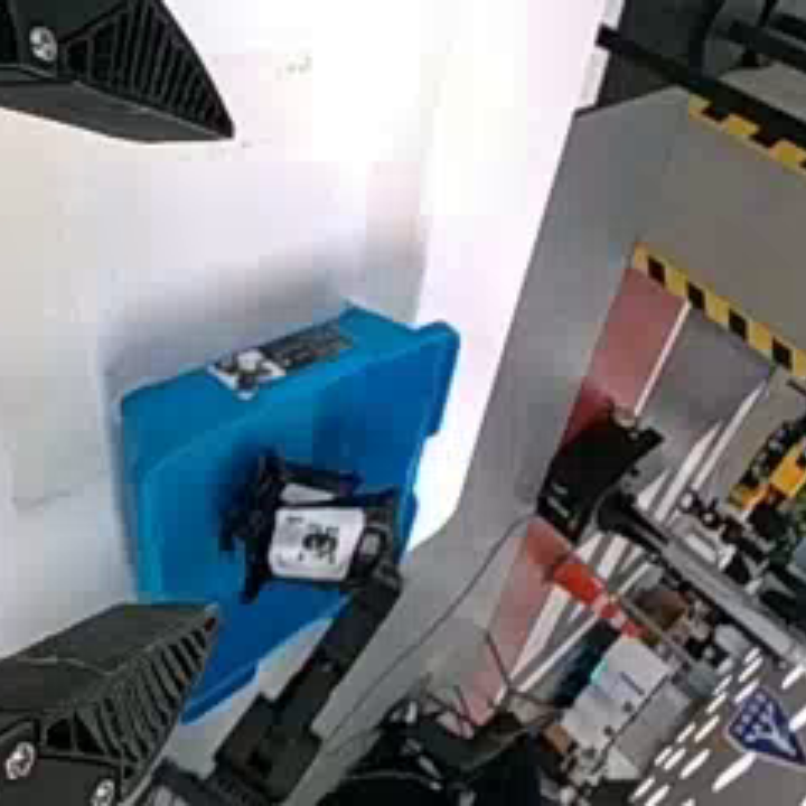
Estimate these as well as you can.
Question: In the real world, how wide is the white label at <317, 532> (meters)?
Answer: Something like 0.057 m.

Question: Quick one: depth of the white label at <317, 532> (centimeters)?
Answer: That's 49.5 cm.

